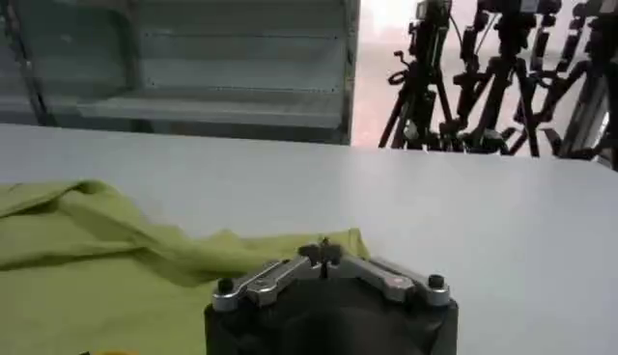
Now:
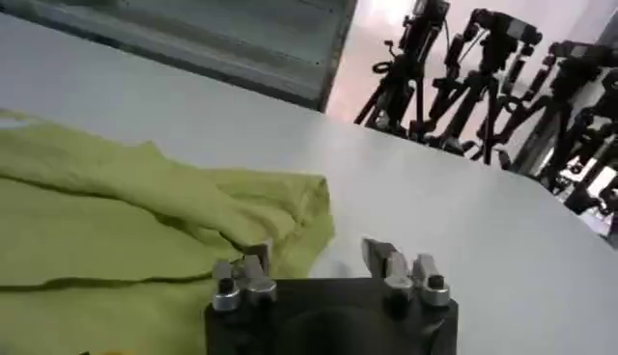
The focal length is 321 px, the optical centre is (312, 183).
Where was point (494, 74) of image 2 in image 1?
[518, 54]
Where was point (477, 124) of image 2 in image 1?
[512, 109]
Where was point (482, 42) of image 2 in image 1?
[496, 27]
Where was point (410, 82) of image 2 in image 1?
[429, 86]
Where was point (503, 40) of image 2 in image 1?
[518, 19]
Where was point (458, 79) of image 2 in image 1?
[479, 70]
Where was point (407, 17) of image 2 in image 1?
[412, 24]
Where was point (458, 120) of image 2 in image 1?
[489, 110]
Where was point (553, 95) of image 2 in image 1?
[592, 59]
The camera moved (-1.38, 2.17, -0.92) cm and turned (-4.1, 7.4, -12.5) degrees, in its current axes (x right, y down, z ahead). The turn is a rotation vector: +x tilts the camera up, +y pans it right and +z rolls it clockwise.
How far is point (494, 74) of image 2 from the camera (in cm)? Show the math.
Same point in image 1: (518, 54)
Lens distortion: small
Corrected for the turn = (518, 54) rotated by (4.1, -7.4, 12.5) degrees = (492, 79)
Shift in y = 79 - 74 = 5 px, too small to triangulate
Depth by eye: about 106.6 cm
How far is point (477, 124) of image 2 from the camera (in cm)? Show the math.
Same point in image 1: (512, 109)
Lens distortion: small
Corrected for the turn = (512, 109) rotated by (4.1, -7.4, 12.5) degrees = (474, 129)
Shift in y = 129 - 124 = 5 px, too small to triangulate
Depth by eye: about 127.1 cm
